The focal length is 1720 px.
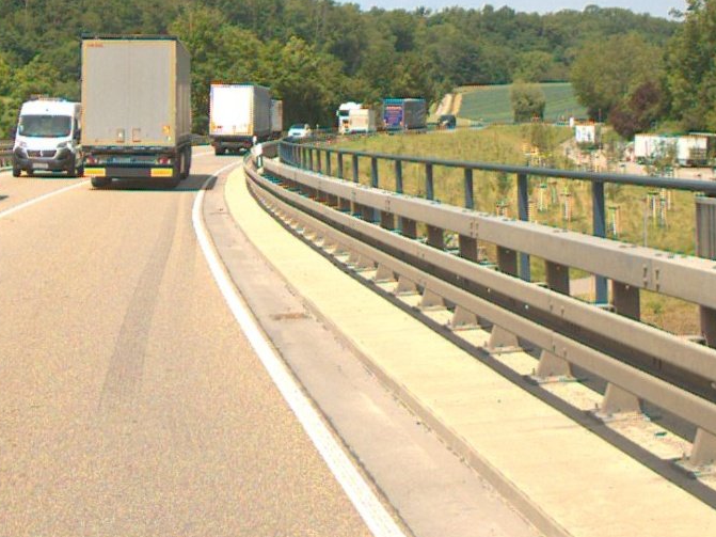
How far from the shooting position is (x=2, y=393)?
9827mm

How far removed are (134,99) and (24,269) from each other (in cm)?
2636

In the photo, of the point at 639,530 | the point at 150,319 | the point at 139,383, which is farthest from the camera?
the point at 150,319

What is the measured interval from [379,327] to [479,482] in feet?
16.7

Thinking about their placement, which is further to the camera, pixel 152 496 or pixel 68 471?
pixel 68 471

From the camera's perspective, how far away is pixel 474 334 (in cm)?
1199

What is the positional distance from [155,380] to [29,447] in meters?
2.53

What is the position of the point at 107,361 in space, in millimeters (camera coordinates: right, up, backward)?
(-1656, -591, -11407)

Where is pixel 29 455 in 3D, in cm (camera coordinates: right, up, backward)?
(-154, -84, -805)

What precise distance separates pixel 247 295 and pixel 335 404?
6.51m

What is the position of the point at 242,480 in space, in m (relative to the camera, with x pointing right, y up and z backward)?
(-0.51, -0.88, -7.63)

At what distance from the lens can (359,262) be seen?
18.3m

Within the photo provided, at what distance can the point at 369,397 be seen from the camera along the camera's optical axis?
10.1 meters

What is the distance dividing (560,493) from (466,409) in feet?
6.92

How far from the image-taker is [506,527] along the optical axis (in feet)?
22.5

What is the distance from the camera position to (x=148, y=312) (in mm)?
14594

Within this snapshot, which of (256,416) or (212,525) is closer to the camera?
(212,525)

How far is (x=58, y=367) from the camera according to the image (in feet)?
36.2

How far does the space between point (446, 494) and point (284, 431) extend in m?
1.50

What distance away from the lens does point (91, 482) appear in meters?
7.50

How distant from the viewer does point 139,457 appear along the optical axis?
8.11 metres

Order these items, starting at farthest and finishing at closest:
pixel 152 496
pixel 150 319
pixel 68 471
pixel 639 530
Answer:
pixel 150 319
pixel 68 471
pixel 152 496
pixel 639 530

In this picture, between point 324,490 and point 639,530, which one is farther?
point 324,490
